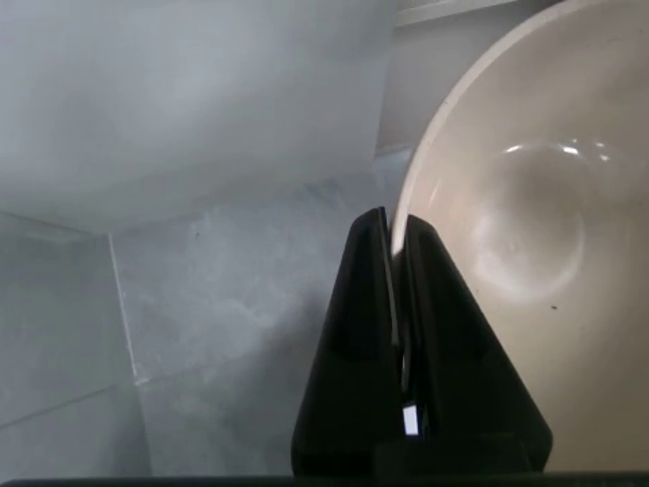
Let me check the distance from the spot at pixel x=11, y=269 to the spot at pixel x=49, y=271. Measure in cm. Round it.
Straight line: 6 centimeters.
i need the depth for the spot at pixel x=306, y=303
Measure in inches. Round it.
About 29 inches from the camera.
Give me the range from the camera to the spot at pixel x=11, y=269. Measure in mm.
Looks like 545 millimeters.
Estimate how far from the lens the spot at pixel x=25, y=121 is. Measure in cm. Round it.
About 34 centimeters from the camera.
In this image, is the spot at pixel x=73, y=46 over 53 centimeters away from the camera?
No
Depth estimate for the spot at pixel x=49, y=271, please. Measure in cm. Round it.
Its depth is about 60 centimeters.
